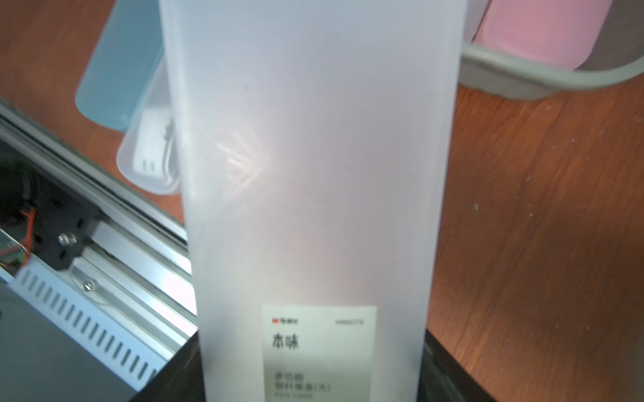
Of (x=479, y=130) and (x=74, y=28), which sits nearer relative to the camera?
(x=479, y=130)

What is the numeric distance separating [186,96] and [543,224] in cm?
29.2

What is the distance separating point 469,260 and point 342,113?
0.714ft

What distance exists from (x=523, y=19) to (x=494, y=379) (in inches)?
11.61

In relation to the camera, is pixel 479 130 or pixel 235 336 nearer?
pixel 235 336

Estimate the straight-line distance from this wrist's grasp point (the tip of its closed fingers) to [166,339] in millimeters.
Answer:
209

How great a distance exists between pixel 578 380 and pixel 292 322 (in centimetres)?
29.3

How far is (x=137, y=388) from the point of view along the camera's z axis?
22.0 centimetres

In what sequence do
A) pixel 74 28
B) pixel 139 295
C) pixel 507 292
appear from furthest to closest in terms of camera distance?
pixel 74 28, pixel 139 295, pixel 507 292

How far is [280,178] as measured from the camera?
6.2 cm

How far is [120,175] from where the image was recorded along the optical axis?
243 millimetres

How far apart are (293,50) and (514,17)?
25.2 centimetres

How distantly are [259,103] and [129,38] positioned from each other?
0.963 feet

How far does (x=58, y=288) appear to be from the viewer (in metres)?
0.235

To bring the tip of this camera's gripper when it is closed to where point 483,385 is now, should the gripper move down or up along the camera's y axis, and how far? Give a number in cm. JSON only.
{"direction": "down", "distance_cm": 10.5}

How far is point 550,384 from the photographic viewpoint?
19.8 centimetres

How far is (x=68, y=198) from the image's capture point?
0.239 metres

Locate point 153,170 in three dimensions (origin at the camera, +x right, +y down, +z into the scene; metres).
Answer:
(-0.160, -0.026, 0.227)

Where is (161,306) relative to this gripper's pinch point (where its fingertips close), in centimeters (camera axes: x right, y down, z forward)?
(-15.3, 5.0, 13.1)

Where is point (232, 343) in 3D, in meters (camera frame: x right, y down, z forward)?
(-0.025, 0.041, 0.069)

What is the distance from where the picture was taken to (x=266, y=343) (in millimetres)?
69

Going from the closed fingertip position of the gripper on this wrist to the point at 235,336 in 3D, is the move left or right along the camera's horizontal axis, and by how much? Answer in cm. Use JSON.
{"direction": "left", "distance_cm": 2.4}

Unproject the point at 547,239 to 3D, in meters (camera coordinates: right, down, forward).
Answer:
(0.215, 0.035, 0.207)

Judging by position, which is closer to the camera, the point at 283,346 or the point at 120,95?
the point at 283,346

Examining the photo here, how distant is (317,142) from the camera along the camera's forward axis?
61mm

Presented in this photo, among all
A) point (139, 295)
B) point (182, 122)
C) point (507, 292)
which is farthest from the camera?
point (139, 295)

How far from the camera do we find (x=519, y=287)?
20.6 centimetres
